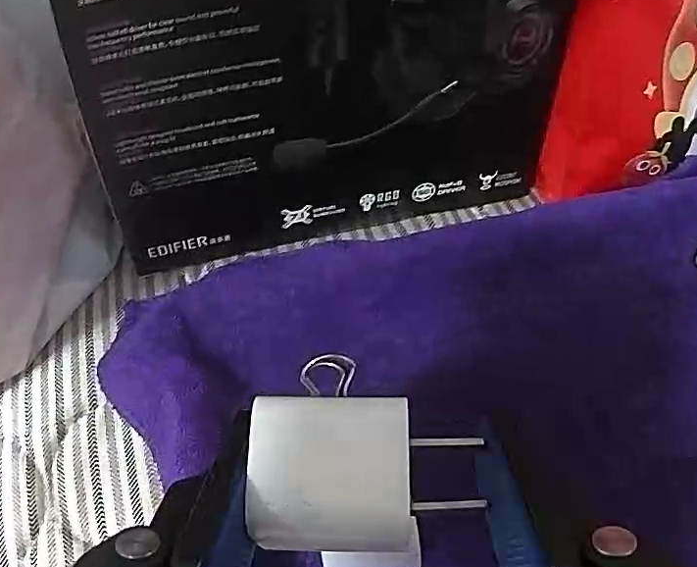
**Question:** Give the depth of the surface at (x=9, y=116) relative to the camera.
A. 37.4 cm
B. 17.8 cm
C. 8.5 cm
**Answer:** B

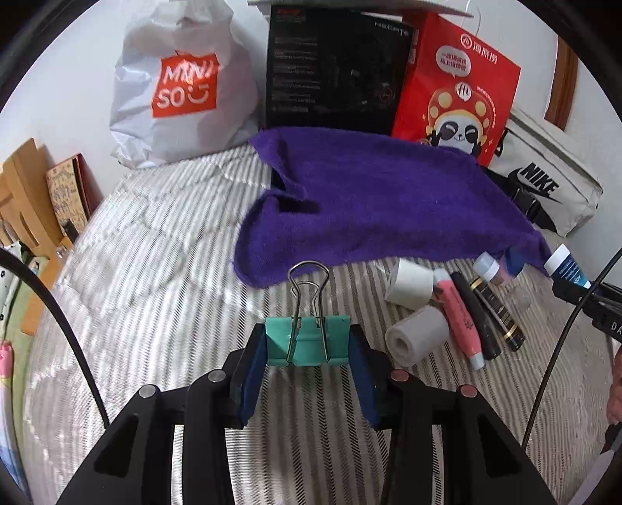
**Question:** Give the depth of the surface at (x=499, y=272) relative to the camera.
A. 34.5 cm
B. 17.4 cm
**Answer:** B

